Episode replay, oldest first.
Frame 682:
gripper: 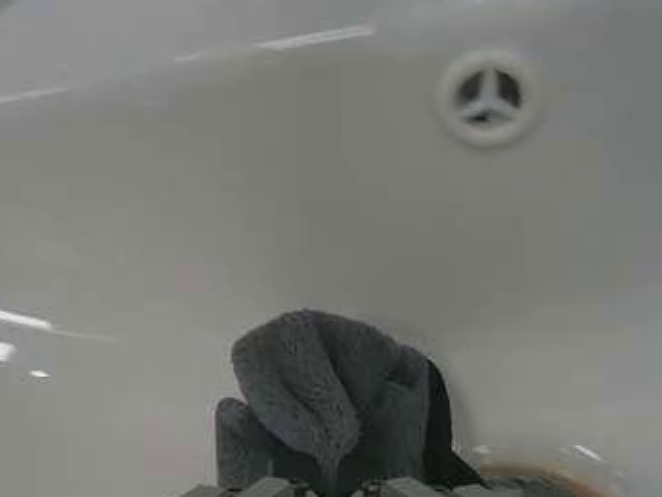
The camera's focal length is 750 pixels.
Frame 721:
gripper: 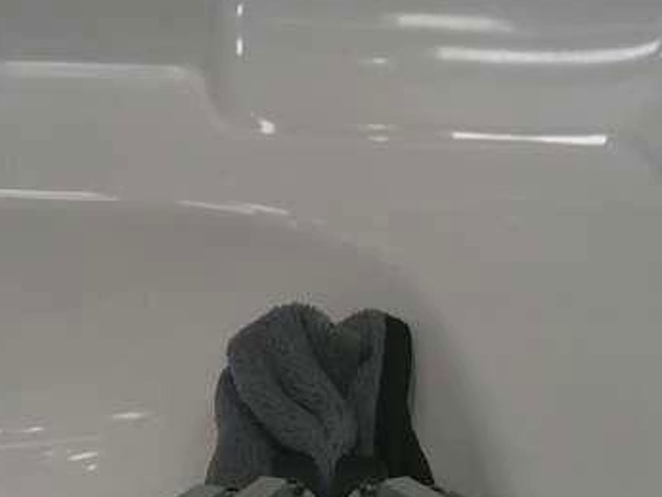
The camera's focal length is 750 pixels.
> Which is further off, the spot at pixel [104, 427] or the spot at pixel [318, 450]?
The spot at pixel [104, 427]
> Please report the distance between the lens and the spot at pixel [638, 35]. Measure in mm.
Approx. 302mm
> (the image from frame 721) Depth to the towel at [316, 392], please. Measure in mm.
Approx. 205mm
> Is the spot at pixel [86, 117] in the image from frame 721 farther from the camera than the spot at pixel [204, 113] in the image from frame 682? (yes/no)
Yes
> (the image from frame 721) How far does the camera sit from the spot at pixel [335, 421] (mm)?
Approx. 199mm
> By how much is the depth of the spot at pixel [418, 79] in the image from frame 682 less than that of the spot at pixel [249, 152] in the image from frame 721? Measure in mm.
65mm
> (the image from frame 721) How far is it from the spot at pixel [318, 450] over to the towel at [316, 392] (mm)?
Approx. 17mm
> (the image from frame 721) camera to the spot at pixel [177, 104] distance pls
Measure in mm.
Approx. 298mm
